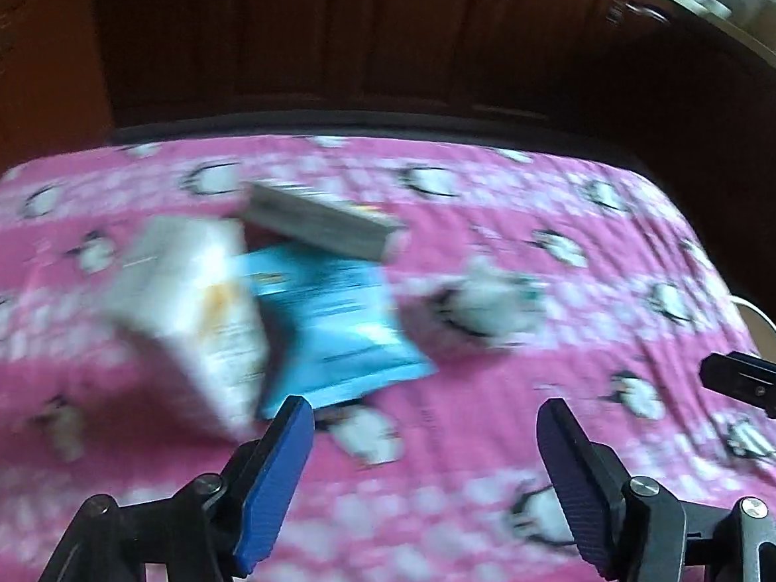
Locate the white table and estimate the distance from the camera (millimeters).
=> can't see any white table
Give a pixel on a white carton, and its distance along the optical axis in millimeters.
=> (199, 311), 118 millimeters
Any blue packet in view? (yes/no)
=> yes
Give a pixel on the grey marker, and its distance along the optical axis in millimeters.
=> not in the image
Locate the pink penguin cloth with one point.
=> (497, 338)
